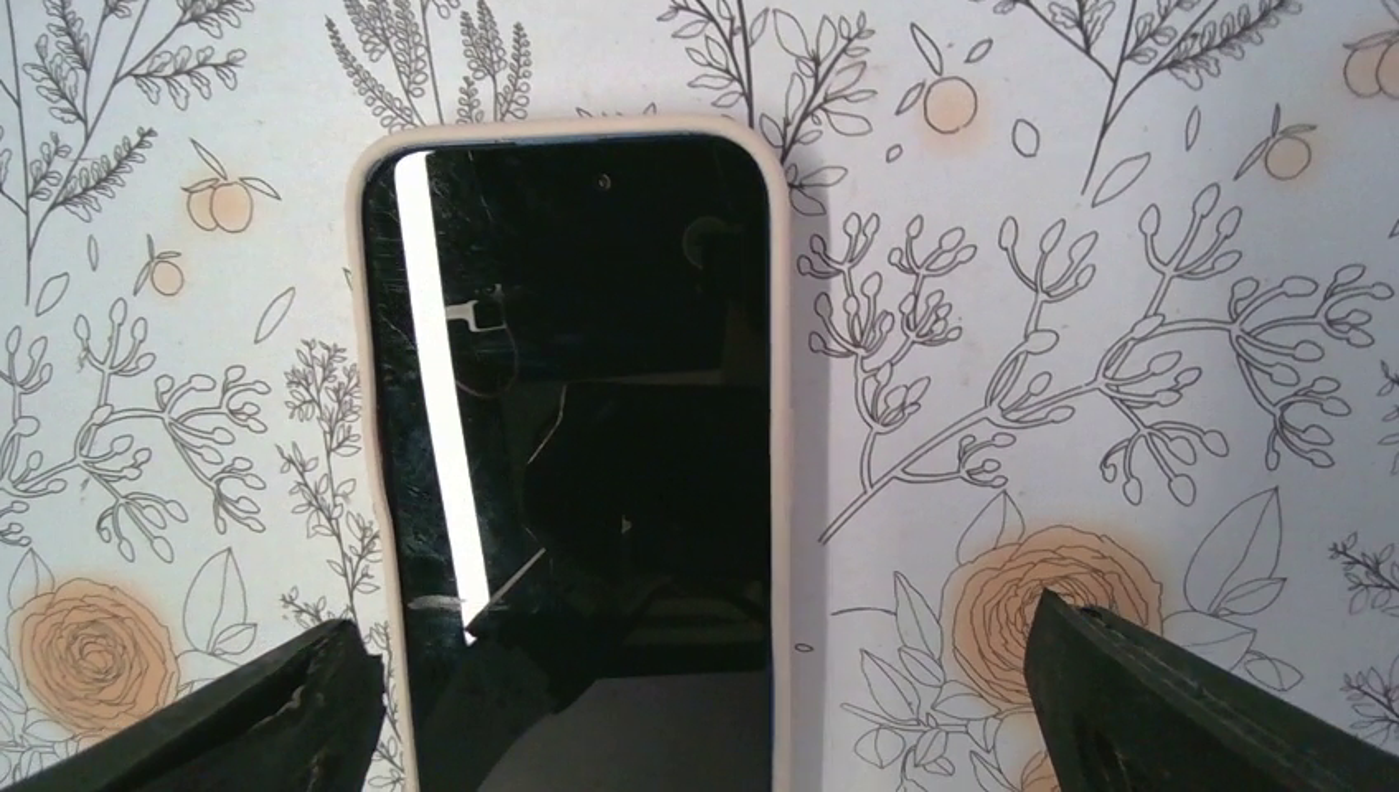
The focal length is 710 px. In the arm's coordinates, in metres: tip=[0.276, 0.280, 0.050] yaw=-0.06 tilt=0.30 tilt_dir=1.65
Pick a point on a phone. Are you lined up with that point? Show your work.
Phone: at (568, 447)
Going straight down, the gripper lands at: (727, 557)
Gap right in the image: about -0.028 m
Gap up in the image: about 0.021 m
Image right, in the arm's axes = (cos(yaw), sin(yaw)) = (cos(-0.06), sin(-0.06)) = (0.998, -0.060)
Image up, in the arm's axes = (-sin(yaw), cos(yaw)) = (0.060, 0.998)
Move = gap right * image right + gap up * image up = -0.028 * (0.998, -0.060) + 0.021 * (0.060, 0.998) = (-0.027, 0.023) m
New position = tip + move = (0.276, 0.280) + (-0.027, 0.023) = (0.249, 0.303) m
Distance to move = sqrt((-0.027)^2 + 0.023^2) = 0.035 m
Lined up (within 0.02 m)? 0.035 >= 0.02, so no
